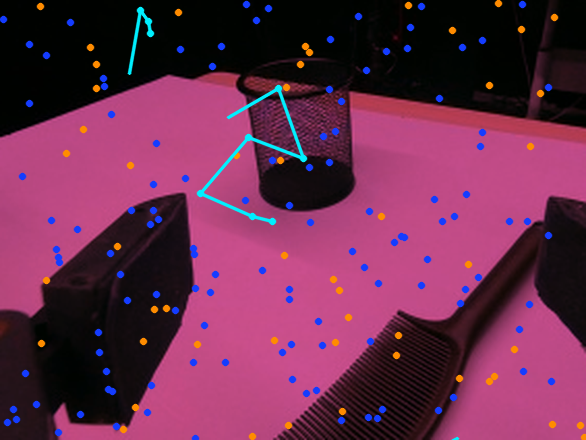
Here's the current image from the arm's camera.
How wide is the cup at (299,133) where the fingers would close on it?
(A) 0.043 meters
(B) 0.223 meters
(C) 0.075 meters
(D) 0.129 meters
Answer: (C) 0.075 meters
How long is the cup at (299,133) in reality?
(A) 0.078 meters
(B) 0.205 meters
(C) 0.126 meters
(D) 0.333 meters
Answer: (C) 0.126 meters
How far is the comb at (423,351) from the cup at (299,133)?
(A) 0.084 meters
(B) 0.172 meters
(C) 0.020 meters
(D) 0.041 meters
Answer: (B) 0.172 meters
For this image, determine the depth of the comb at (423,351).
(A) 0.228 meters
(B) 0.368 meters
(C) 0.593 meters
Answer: (A) 0.228 meters
